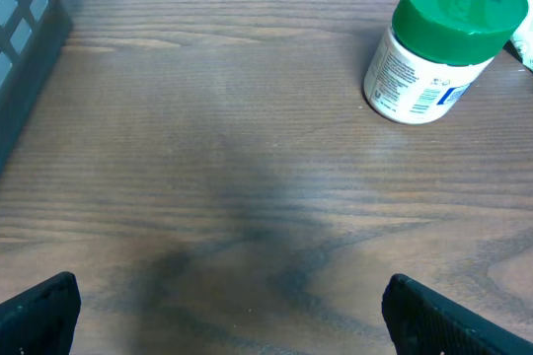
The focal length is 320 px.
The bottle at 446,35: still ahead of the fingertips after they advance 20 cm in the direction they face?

no

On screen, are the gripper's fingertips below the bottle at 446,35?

yes

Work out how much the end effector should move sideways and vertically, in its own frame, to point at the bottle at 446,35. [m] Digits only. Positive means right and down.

(0.123, -0.066)

